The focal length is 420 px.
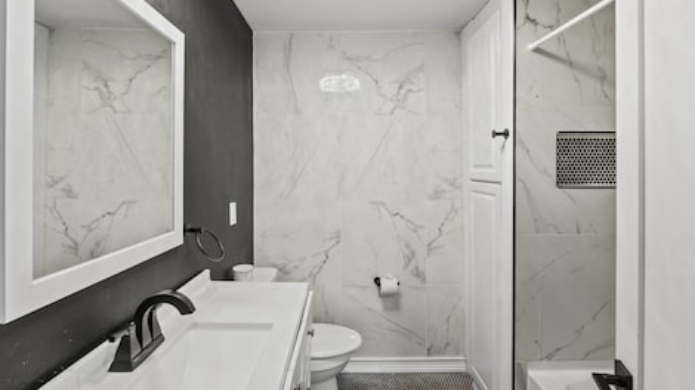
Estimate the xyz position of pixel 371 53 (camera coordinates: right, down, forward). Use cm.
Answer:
(17, -97, 283)

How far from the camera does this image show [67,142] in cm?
98

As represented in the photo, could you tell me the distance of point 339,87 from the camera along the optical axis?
9.32 feet

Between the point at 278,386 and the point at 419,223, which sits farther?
the point at 419,223

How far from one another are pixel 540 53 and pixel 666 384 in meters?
1.62

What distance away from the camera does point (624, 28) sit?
883mm

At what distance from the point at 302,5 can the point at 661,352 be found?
2.32m

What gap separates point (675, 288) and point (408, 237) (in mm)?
2165

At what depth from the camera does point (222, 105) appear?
7.19ft

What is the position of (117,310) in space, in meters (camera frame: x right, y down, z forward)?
(-0.66, 0.33, 1.23)

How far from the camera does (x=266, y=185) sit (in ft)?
9.47

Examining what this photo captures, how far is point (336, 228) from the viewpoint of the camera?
2899 millimetres

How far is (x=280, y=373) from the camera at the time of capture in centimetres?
109

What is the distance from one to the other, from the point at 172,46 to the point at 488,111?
167 centimetres

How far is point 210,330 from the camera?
56.1 inches

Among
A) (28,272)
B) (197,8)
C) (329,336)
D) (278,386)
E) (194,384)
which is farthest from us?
(329,336)

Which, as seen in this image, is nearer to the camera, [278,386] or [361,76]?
[278,386]

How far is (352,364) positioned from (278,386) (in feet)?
6.69

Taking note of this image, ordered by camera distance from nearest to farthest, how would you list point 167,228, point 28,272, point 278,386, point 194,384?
point 28,272
point 278,386
point 194,384
point 167,228

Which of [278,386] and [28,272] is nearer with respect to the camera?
[28,272]

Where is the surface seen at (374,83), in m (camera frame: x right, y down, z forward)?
(0.19, -0.77, 2.83)

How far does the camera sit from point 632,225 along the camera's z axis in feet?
2.84

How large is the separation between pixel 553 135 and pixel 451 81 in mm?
1011
